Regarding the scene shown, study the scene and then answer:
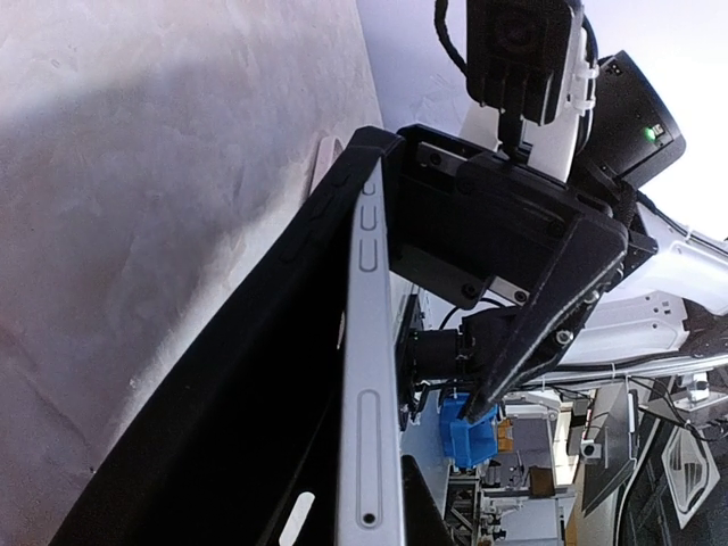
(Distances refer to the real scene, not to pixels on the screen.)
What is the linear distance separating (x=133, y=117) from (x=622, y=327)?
0.46 m

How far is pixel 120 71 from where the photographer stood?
11.0cm

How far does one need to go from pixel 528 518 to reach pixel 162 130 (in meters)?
4.00

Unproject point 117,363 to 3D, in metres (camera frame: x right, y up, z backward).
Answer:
(-0.078, -0.028, -0.108)

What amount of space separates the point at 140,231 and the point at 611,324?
437 mm

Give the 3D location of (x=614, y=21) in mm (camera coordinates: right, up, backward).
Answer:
(352, 356, -410)

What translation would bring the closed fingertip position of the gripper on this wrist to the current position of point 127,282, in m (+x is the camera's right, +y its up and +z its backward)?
(-0.079, 0.048, -0.022)

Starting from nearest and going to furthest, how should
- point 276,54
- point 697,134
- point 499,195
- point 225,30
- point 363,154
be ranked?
point 363,154
point 499,195
point 225,30
point 276,54
point 697,134

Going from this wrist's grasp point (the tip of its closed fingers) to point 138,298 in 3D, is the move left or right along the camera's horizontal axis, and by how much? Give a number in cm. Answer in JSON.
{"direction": "left", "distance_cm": 7.8}

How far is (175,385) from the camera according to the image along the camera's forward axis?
0.180 feet

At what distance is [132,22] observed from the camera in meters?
0.11

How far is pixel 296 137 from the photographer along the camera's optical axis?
9.76 inches

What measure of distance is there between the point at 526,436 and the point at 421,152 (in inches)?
160.03

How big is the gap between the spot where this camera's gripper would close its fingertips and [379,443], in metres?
0.06

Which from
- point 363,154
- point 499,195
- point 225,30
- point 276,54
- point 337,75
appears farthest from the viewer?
point 337,75

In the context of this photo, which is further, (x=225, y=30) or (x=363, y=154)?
(x=225, y=30)

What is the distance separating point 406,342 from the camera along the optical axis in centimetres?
47.6

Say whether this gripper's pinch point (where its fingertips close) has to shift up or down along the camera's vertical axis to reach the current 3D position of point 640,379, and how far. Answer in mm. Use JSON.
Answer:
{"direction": "down", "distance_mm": 161}

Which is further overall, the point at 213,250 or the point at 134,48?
the point at 213,250

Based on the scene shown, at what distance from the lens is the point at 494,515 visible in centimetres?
295.4

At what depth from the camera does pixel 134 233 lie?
0.12 meters

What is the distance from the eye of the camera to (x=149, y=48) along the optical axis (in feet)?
0.40

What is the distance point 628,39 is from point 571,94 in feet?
1.62

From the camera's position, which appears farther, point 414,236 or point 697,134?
point 697,134

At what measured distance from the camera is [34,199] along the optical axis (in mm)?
82

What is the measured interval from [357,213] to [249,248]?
0.372ft

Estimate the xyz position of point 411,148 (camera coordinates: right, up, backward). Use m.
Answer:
(0.020, 0.055, -0.171)
